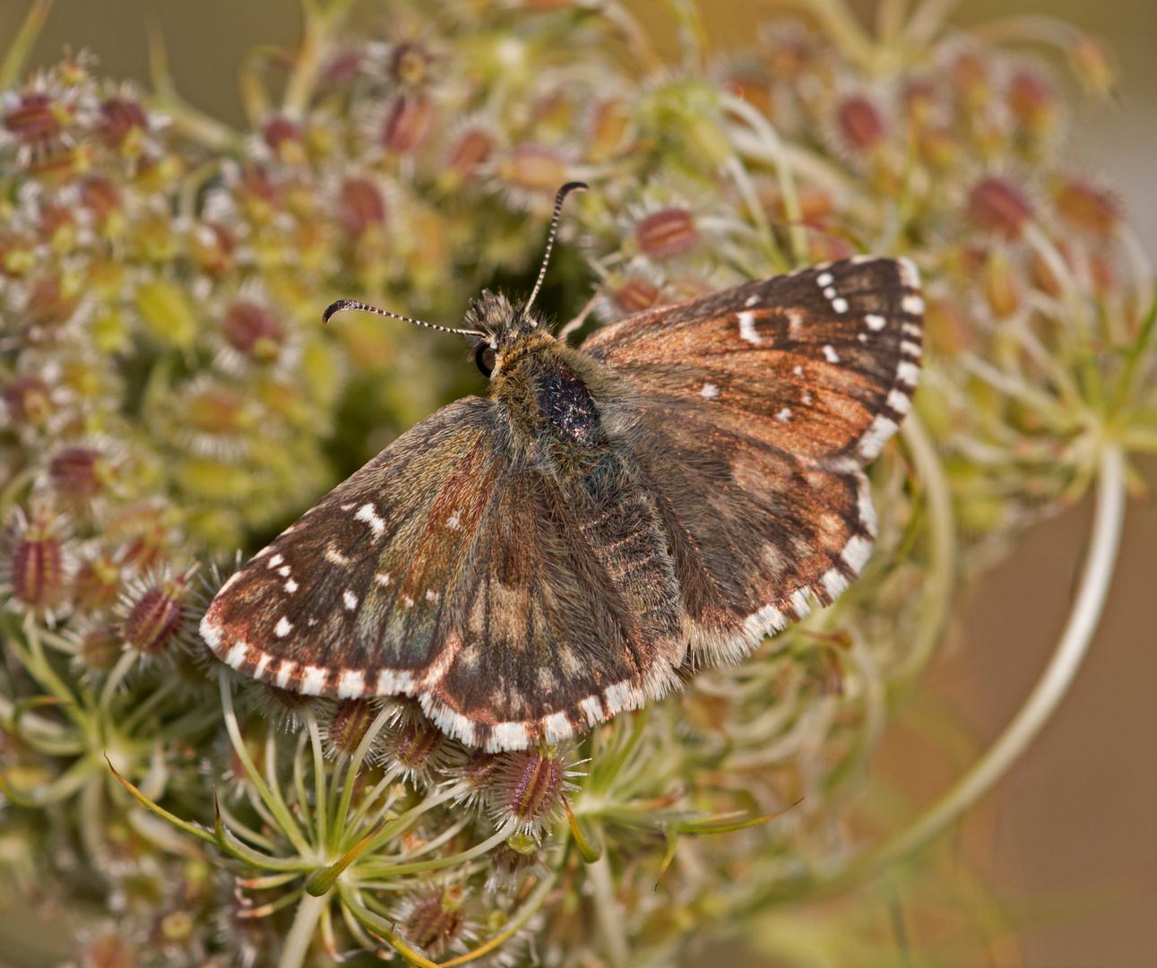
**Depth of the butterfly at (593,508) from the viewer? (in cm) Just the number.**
4.9

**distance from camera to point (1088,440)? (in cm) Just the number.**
5.7

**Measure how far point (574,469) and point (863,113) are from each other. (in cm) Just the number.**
2.1

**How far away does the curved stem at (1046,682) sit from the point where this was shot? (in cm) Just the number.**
5.6

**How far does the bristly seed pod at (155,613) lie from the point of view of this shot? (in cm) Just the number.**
4.7

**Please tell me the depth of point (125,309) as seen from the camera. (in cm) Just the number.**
5.5

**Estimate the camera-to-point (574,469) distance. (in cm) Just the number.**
5.0

